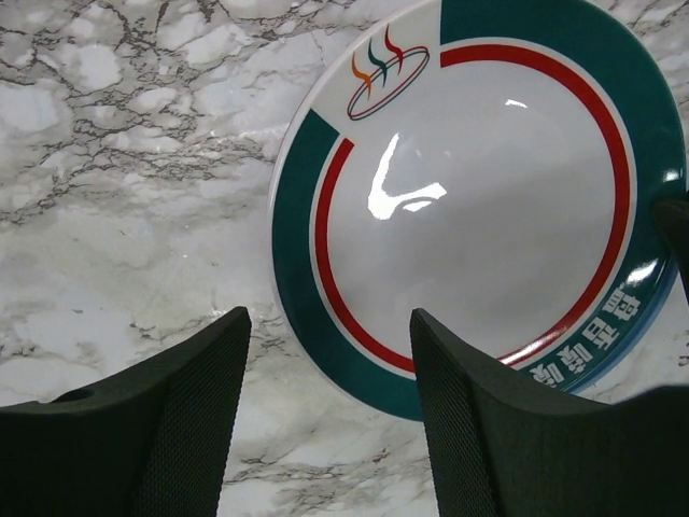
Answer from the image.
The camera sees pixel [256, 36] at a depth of 21.3 centimeters.
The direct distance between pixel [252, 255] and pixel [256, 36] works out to 11.7 centimeters.
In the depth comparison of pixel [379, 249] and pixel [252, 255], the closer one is pixel [379, 249].
